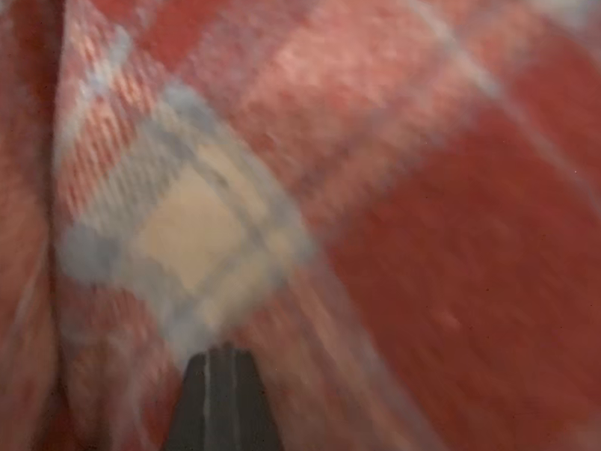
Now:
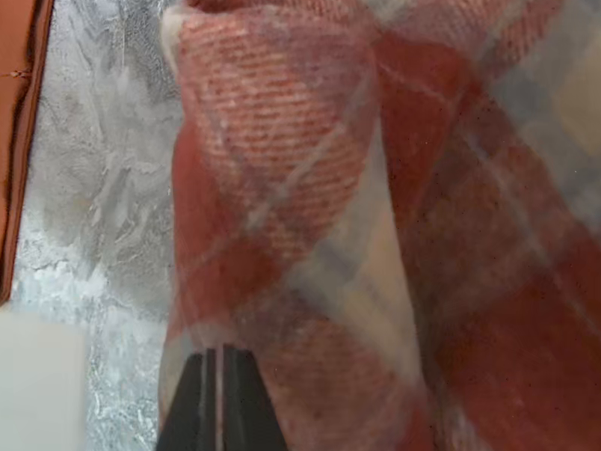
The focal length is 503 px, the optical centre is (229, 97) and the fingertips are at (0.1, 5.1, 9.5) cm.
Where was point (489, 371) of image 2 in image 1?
[402, 269]
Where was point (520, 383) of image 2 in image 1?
[454, 285]
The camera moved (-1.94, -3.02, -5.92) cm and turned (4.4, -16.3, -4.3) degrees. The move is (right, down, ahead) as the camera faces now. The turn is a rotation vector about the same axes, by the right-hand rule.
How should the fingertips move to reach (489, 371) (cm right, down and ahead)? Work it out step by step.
Match in image 1: (402, 269)
Lens distortion: small
Corrected for the turn = (402, 269) rotated by (-4.4, 16.3, 4.3) degrees = (576, 366)
Shift in x = 576 − 489 = 87 px
Pixels from centre = 576 − 229 = 347 px
Depth = (focal length × move right − pixels from centre × move ahead) / shift = (503 × (-1.94) − 347 × (-5.92)) / 87 = (-975.82 − (-2054.24)) / 87 = 1078.42 / 87 = 12.4 cm
Right of the camera ≈ 6.5 cm
Down from the camera ≈ 6.4 cm
From the fingertips = (right, down, depth) − fingertips = (6.5, 6.4, 12.4) − (0.1, 5.1, 9.5) = (6.4, 1.3, 2.9) cm
Between the fingers? no
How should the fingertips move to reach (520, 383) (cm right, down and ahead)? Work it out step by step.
Match in image 1: (454, 285)
Lens distortion: small
Corrected for the turn = (454, 285) rotated by (-4.4, 16.3, 4.3) degrees = (649, 400)
Shift in x = 649 − 520 = 129 px
Pixels from centre = 649 − 229 = 420 px
Depth = (focal length × move right − pixels from centre × move ahead) / shift = (503 × (-1.94) − 420 × (-5.92)) / 129 = (-975.82 − (-2486.4)) / 129 = 1510.58 / 129 = 11.7 cm
Right of the camera ≈ 6.8 cm
Down from the camera ≈ 6.2 cm
From the fingertips = (right, down, depth) − fingertips = (6.8, 6.2, 11.7) − (0.1, 5.1, 9.5) = (6.7, 1.1, 2.2) cm
Between the fingers? no
